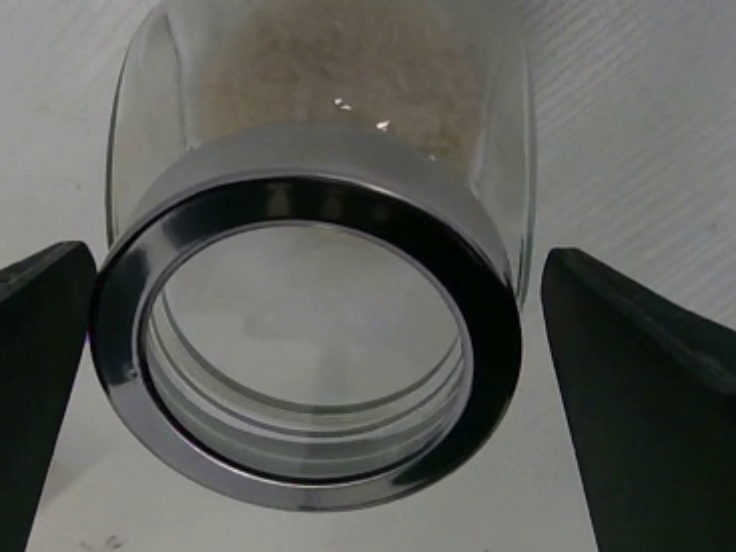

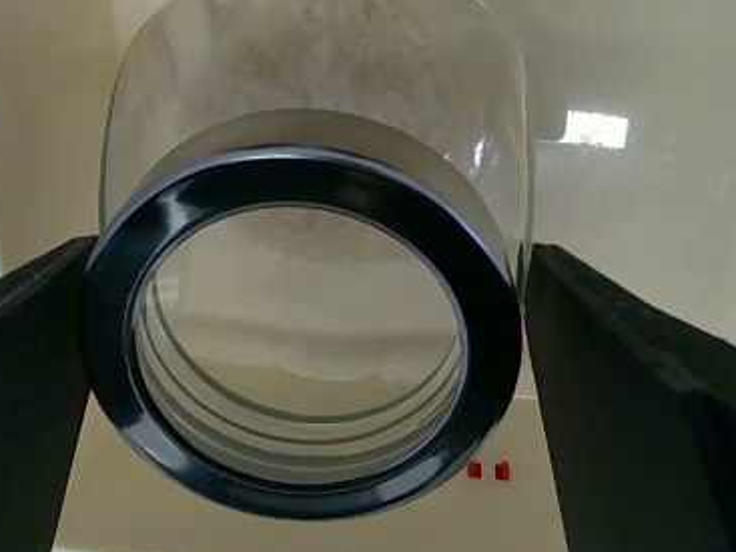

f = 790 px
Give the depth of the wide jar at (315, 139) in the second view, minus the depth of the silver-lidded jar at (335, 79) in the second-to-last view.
-90 mm.
